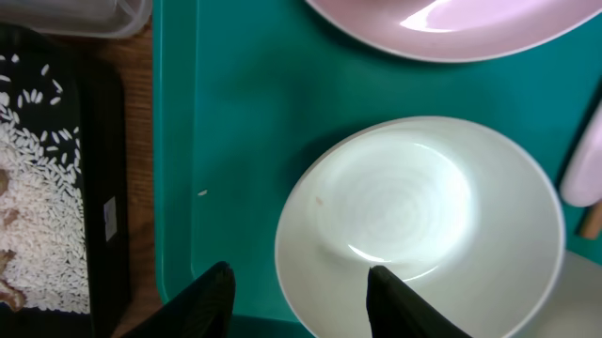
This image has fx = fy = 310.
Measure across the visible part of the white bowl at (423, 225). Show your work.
True size ≈ 11.3 cm
Edge pixels: (277, 228), (562, 226)
Apparent size = √((562 - 277)² + (228 - 226)²) = 285 px
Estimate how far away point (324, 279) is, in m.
0.157
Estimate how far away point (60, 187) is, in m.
0.180
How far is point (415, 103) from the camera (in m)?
0.157
